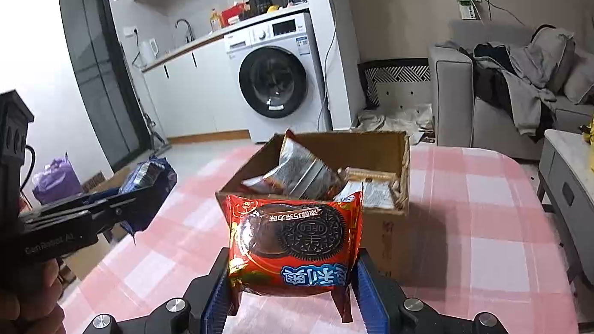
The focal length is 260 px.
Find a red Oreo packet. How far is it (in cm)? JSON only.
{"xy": [287, 246], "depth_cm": 10.1}
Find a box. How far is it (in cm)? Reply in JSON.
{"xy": [385, 151], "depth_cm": 35.2}
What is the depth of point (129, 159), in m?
2.453
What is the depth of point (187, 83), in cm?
215.6
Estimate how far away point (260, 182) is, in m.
0.274
